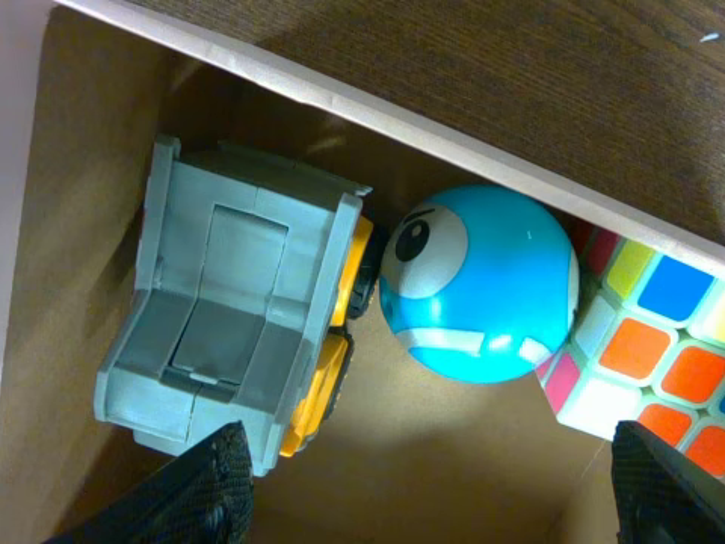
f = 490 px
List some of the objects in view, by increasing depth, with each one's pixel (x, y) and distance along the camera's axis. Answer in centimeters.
toy dump truck: [251, 266]; 12.1 cm
blue ball: [479, 284]; 12.7 cm

